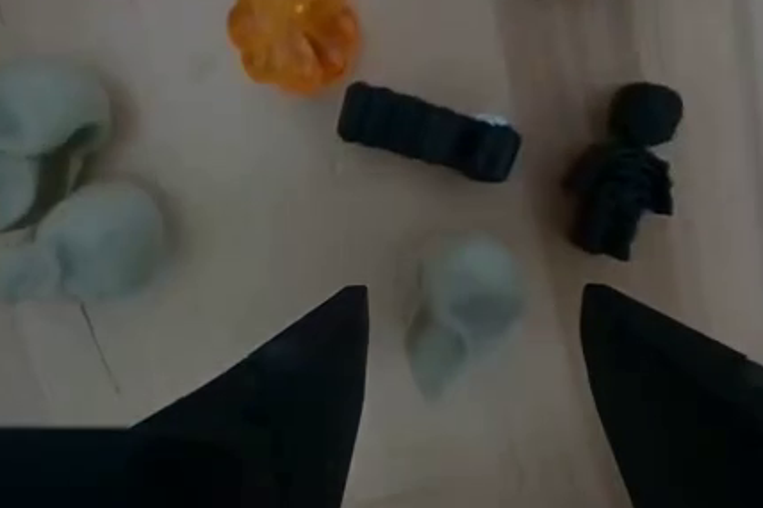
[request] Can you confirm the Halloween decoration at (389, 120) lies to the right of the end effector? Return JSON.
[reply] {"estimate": false}
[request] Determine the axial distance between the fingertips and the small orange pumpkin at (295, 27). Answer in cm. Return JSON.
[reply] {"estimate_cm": 1.1}
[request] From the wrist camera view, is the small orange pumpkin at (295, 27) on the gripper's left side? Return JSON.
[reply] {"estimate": true}
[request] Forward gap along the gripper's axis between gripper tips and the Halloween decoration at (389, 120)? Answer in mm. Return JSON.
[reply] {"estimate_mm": 9}
